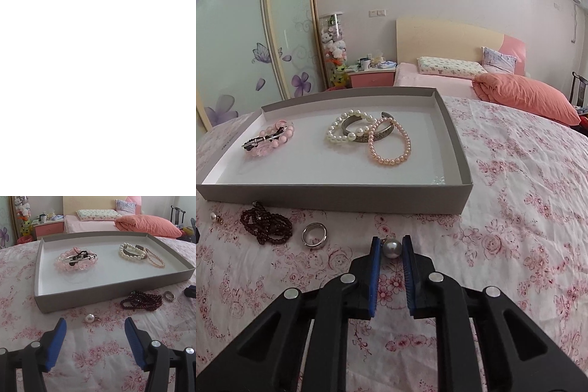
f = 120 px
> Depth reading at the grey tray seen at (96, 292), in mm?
Around 158 mm.
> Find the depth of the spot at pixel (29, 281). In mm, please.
That's 201 mm.
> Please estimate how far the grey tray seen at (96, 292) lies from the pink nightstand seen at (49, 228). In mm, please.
Just about 1839 mm.
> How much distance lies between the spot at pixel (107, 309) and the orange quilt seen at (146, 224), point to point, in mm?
Somewhere around 1223 mm.
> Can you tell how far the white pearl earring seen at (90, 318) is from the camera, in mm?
152 mm or so.
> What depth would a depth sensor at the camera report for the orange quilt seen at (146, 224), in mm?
1031 mm, roughly.
